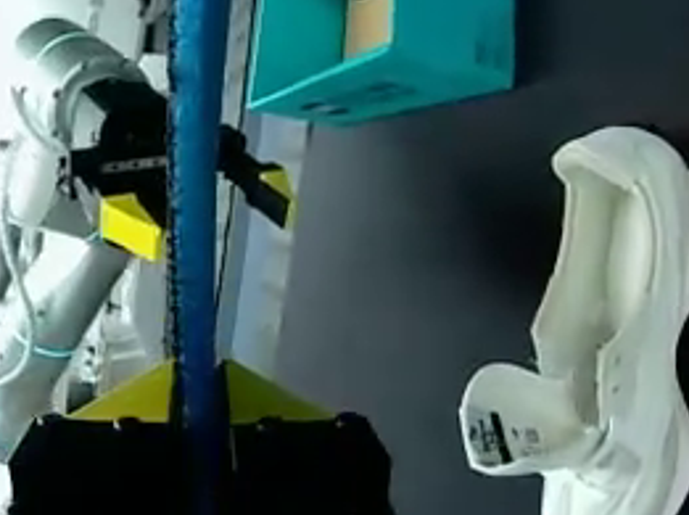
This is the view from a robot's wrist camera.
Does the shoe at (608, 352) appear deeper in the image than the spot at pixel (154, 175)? no
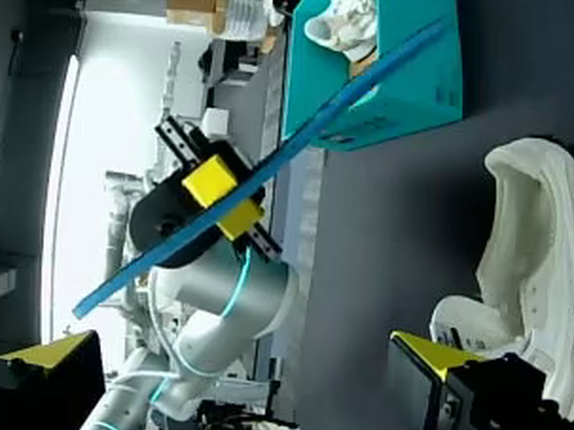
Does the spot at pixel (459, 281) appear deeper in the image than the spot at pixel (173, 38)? no
